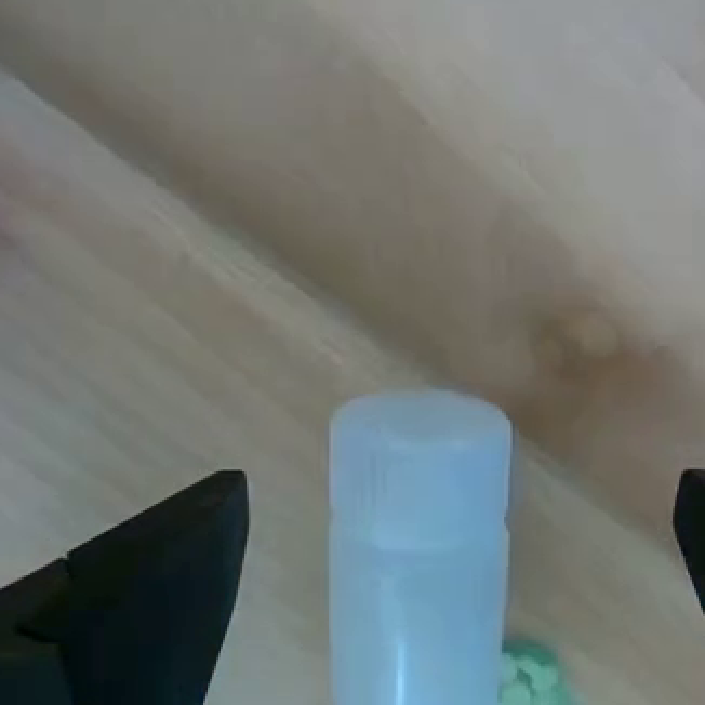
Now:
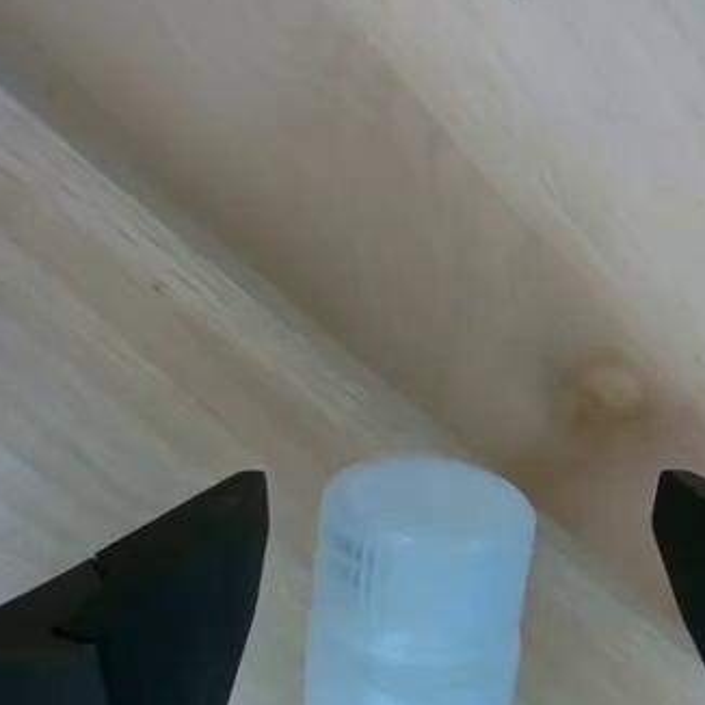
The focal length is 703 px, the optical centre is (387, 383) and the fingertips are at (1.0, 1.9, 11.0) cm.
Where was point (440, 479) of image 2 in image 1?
[431, 403]
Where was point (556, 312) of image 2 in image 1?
[538, 275]
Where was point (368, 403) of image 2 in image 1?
[376, 356]
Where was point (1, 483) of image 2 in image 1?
[65, 442]
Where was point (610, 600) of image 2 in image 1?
[597, 511]
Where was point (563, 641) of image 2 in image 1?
[556, 550]
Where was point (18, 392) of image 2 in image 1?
[76, 361]
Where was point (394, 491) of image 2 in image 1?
[391, 412]
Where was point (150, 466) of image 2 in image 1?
[190, 421]
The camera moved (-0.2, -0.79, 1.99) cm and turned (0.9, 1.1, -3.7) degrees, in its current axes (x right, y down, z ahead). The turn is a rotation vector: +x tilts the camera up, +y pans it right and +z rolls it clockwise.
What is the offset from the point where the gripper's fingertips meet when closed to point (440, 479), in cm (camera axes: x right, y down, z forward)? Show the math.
In image 1: (431, 403)
Lens distortion: small
Corrected for the turn = (431, 403) rotated by (-0.9, -1.1, 3.7) degrees = (416, 416)
Parallax in y = 416 − 479 = -63 px
Pixels from centre = 416 − 383 = 33 px
Depth = (focal length × move down − pixels from centre × move ahead) ÷ parallax = (703 × (-0.79) − 33 × 1.99) ÷ (-63) = (-555.37 − 65.67) ÷ (-63) = -621.04 ÷ (-63) = 9.9 cm
Right of the camera = (x − centre x) × depth ÷ focal length = (440 − 387) × 9.9 ÷ 703 = 0.7 cm
Down from the camera = (y − centre y) × depth ÷ focal length = (479 − 383) × 9.9 ÷ 703 = 1.4 cm
From the fingertips = (right, down, depth) − fingertips = (0.7, 1.4, 9.9) − (1.0, 1.9, 11.0) = (-0.3, -0.5, -1.1) cm
Is that point where the fingertips would close? yes
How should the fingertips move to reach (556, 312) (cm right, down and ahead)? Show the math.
In image 1: (538, 275)
Lens distortion: small
Corrected for the turn = (538, 275) rotated by (-0.9, -1.1, 3.7) degrees = (530, 296)
Parallax in x = 530 − 556 = -26 px
Pixels from centre = 530 − 387 = 143 px
Depth = (focal length × move right − pixels from centre × move ahead) ÷ parallax = (703 × (-0.2) − 143 × 1.99) ÷ (-26) = (-140.6 − 284.57) ÷ (-26) = -425.17 ÷ (-26) = 16.4 cm
Right of the camera = (x − centre x) × depth ÷ focal length = (556 − 387) × 16.4 ÷ 703 = 3.9 cm
Down from the camera = (y − centre y) × depth ÷ focal length = (312 − 383) × 16.4 ÷ 703 = -1.7 cm
From the fingertips = (right, down, depth) − fingertips = (3.9, -1.7, 16.4) − (1.0, 1.9, 11.0) = (2.9, -3.6, 5.4) cm
Is that point where the fingertips would close? no
